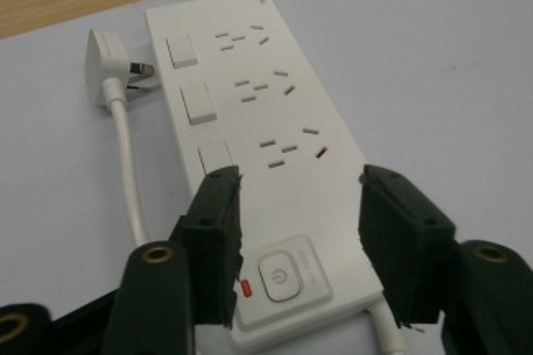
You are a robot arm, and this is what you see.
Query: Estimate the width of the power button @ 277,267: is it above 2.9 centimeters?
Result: No.
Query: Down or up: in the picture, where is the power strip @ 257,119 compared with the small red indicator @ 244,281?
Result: Up.
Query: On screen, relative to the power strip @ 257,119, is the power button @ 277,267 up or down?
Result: Down.
